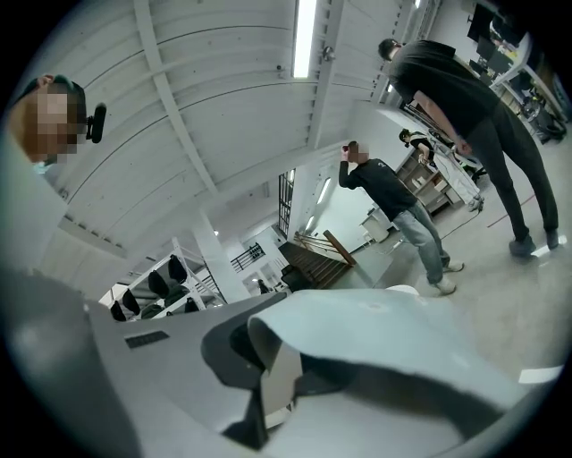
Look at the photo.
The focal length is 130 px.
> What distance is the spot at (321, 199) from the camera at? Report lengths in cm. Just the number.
462.1
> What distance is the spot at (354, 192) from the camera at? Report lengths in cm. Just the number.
375.9
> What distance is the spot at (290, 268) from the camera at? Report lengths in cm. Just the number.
329.2
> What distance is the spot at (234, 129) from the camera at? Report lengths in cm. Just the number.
149.0
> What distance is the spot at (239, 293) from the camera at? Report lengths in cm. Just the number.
140.0
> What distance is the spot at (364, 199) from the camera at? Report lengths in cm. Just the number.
359.9
